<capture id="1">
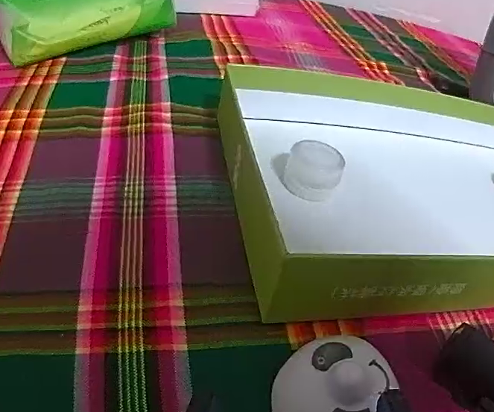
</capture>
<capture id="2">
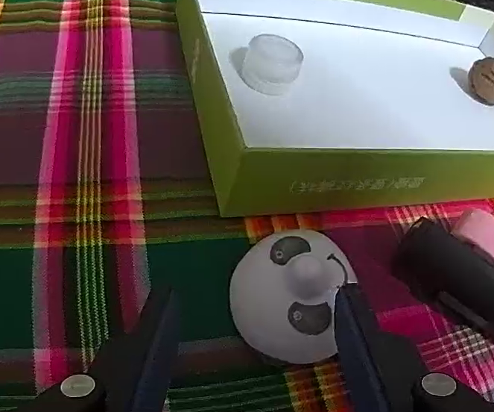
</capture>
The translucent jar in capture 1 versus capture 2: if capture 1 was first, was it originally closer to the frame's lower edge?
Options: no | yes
yes
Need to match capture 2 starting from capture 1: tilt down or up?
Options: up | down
down
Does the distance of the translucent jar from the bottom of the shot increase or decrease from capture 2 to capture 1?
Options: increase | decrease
decrease
